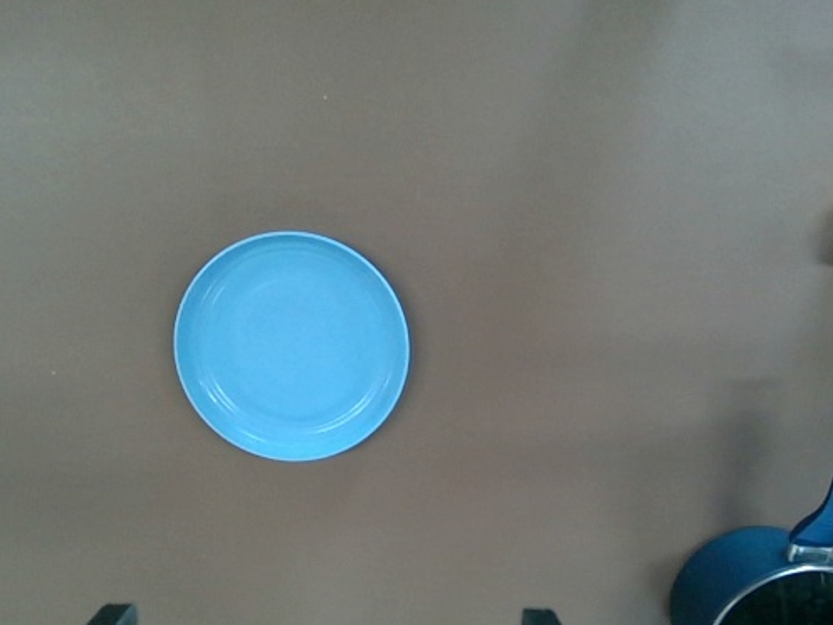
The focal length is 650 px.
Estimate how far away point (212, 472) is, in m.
0.604
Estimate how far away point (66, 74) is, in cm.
51.2
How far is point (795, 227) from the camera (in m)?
0.546
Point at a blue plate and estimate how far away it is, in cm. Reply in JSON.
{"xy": [291, 346], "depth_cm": 56.5}
